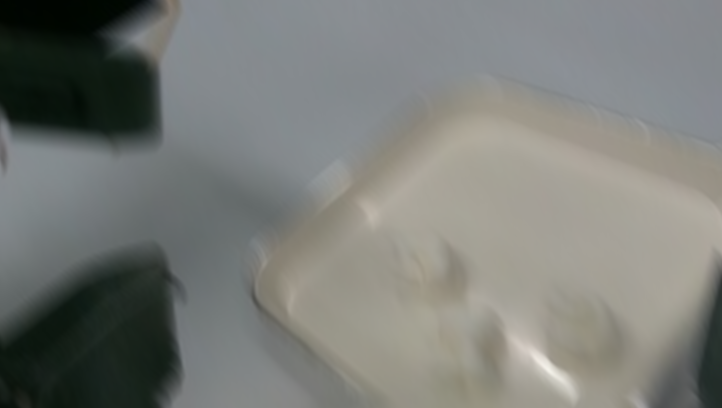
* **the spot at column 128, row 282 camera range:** 8cm.
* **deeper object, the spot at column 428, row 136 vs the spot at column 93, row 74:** The spot at column 428, row 136.
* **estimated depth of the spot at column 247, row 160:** 32cm.
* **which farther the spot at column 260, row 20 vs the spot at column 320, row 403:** The spot at column 260, row 20.
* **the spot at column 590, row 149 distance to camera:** 25cm.
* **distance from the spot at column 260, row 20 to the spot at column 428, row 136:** 21cm.
